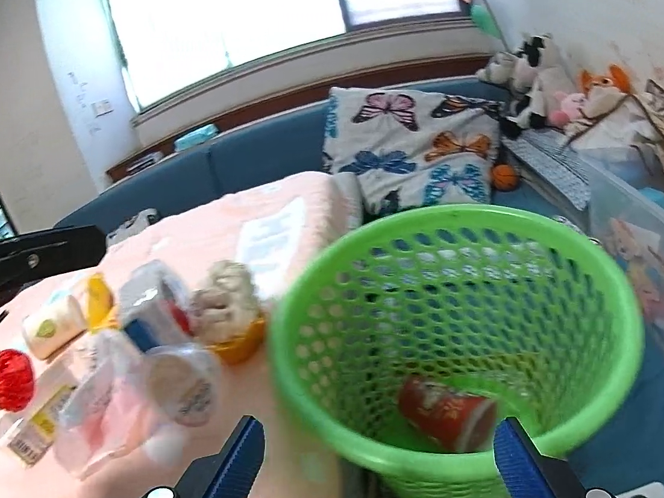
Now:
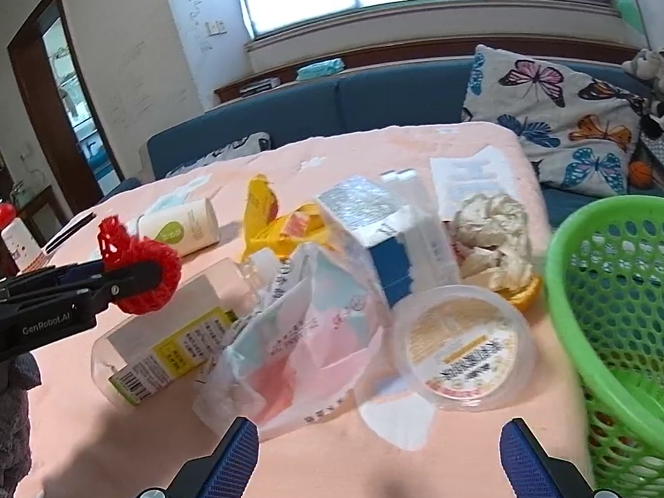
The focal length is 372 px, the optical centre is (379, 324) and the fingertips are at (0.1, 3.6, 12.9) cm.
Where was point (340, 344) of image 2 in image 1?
[130, 398]
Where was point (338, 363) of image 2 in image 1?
[131, 412]
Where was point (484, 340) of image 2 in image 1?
[202, 382]
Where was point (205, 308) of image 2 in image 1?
[59, 387]
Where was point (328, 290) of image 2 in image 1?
[119, 362]
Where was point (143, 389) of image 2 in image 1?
[31, 451]
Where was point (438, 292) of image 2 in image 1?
[156, 353]
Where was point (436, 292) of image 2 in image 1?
[155, 354]
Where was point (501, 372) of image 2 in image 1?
[214, 405]
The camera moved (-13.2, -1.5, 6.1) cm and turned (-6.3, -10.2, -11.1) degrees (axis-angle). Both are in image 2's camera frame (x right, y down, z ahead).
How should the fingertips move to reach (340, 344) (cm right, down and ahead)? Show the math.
In image 1: (130, 398)
Lens distortion: too large to triangulate
Depth ≈ 21.2 cm
Right of the camera = (x - centre x) × depth / focal length = (340 - 379) × 21.2 / 372 = -2.2 cm
Down from the camera = (y - centre y) × depth / focal length = (344 - 324) × 21.2 / 372 = 1.1 cm
Offset = (right, down, depth) - fingertips = (-2.2, 1.1, 21.2) - (0.1, 3.6, 12.9) = (-2.3, -2.5, 8.3) cm
Would the fingertips close on that exact spot? no
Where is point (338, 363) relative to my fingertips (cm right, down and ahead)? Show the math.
In image 1: (131, 412)
Lens distortion: too large to triangulate
Depth ≈ 21.3 cm
Right of the camera = (x - centre x) × depth / focal length = (338 - 379) × 21.3 / 372 = -2.3 cm
Down from the camera = (y - centre y) × depth / focal length = (363 - 324) × 21.3 / 372 = 2.2 cm
Offset = (right, down, depth) - fingertips = (-2.3, 2.2, 21.3) - (0.1, 3.6, 12.9) = (-2.4, -1.4, 8.4) cm
Would the fingertips close on that exact spot? no
